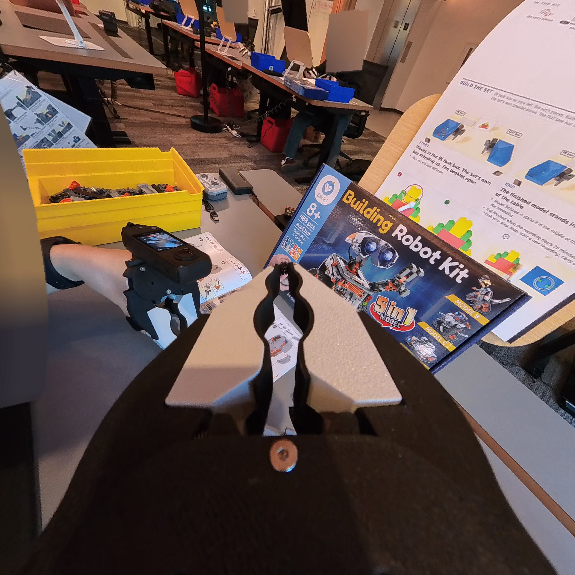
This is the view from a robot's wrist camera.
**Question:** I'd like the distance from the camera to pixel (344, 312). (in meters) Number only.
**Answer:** 0.095

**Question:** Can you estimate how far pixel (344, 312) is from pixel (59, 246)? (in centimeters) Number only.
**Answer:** 38.1

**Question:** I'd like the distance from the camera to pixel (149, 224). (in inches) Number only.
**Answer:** 19.6

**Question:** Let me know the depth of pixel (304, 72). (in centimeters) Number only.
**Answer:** 209.2

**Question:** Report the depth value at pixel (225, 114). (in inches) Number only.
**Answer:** 133.8

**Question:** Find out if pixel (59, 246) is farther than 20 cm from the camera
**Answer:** Yes.

